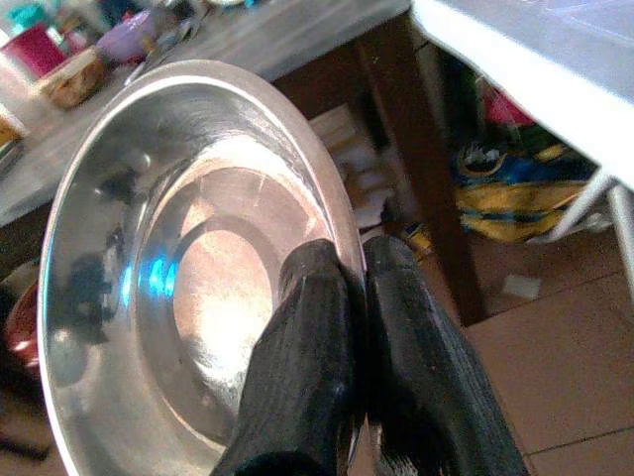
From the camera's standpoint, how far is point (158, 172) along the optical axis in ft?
0.530

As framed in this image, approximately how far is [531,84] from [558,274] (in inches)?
31.20

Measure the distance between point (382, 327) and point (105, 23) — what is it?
1170 millimetres

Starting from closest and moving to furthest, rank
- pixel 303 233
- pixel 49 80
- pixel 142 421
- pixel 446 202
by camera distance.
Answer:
pixel 303 233 → pixel 142 421 → pixel 446 202 → pixel 49 80

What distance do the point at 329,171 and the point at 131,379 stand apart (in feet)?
0.436

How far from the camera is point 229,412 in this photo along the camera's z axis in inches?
5.82

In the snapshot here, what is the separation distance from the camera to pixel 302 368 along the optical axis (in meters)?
0.059

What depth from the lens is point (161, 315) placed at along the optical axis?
0.559ft

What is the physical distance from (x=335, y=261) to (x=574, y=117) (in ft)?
0.555

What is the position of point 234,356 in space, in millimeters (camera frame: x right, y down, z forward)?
(-30, 44, 146)

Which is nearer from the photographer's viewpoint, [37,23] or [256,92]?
[256,92]

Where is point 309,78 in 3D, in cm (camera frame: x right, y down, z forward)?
(-1.0, -17.5, 44.9)

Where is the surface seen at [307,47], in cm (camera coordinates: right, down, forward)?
(-1.1, -20.0, 42.6)

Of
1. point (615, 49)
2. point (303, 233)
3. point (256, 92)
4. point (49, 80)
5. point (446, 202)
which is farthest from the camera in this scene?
point (49, 80)

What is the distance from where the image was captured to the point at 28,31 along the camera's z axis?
0.826 metres

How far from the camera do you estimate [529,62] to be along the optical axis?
22.6 centimetres

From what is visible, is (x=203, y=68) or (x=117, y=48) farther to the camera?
(x=117, y=48)

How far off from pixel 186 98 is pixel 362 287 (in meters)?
0.086

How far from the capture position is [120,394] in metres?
0.161

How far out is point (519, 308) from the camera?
0.867 m

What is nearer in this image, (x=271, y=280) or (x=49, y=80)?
(x=271, y=280)

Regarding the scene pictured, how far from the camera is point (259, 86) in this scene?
101 millimetres
